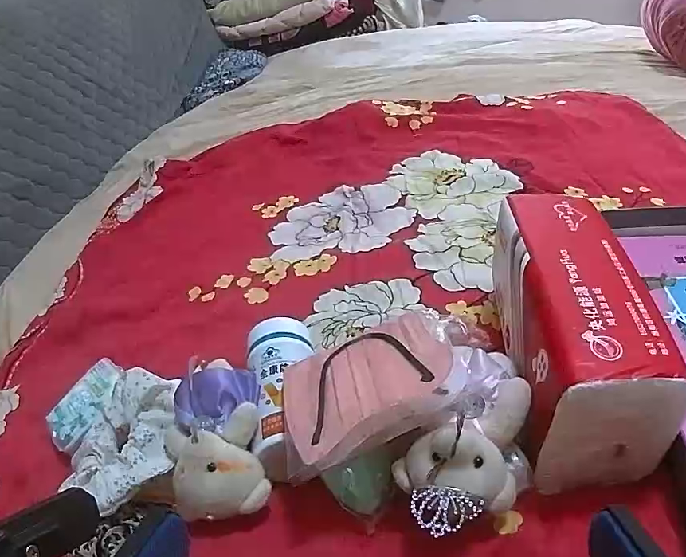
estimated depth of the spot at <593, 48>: 1.113 m
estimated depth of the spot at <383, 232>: 0.487 m
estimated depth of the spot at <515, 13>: 2.529 m
